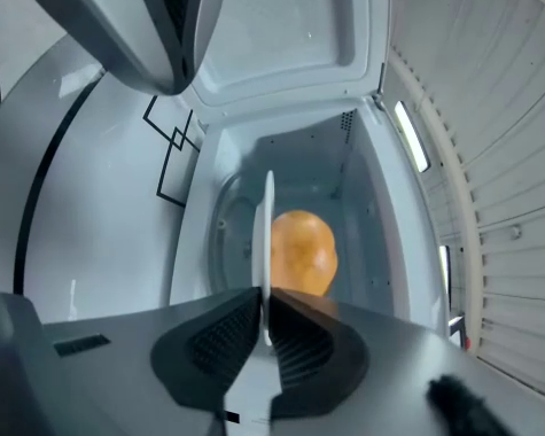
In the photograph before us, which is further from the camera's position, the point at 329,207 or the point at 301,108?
the point at 329,207

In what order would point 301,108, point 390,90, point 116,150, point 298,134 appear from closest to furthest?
point 116,150, point 301,108, point 298,134, point 390,90

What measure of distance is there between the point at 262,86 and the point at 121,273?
0.786 feet

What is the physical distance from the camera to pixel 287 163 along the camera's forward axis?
31.1 cm

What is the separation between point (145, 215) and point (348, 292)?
0.357 metres

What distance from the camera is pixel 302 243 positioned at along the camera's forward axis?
0.452 feet

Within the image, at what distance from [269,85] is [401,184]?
175 mm

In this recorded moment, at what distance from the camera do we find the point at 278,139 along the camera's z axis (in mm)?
244

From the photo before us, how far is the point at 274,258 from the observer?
142mm

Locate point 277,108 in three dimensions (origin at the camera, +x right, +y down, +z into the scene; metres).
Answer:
(0.006, -0.138, 0.194)

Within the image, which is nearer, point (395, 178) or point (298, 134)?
point (395, 178)

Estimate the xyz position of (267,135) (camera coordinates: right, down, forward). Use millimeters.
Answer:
(-6, -120, 237)

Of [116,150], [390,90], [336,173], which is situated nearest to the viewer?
[116,150]

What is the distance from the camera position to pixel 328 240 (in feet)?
0.462

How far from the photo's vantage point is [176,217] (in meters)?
0.196

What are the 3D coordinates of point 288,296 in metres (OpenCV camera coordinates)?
(0.010, 0.047, 0.100)

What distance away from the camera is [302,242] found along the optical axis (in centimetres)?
13.8

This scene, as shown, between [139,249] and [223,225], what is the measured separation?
9.6cm

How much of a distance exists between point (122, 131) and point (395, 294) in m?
0.285

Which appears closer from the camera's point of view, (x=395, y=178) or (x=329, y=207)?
(x=395, y=178)

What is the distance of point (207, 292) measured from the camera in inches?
6.57

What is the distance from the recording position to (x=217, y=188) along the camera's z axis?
20.0 cm

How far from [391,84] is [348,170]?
3.499 meters
